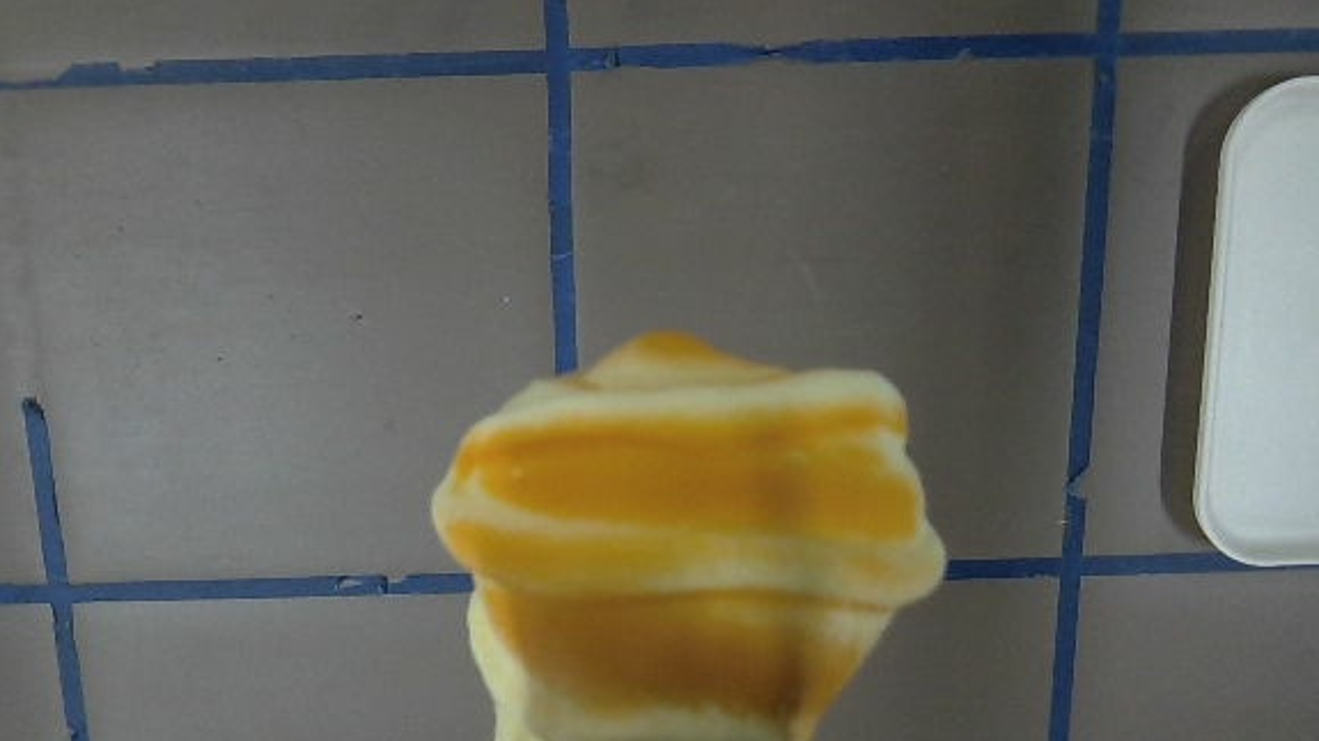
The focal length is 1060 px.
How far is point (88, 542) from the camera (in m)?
0.50
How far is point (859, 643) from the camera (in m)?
0.12
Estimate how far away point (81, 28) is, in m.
0.46
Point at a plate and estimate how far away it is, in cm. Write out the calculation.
Pixel: (1255, 503)
Edge pixels: (1257, 99), (1257, 563)
Apparent span = 563 - 99 = 464 px
True span ≈ 21.5 cm
Distance = focal length * true span / apparent span = 1060 * 21.5 / 464 = 49.1 cm
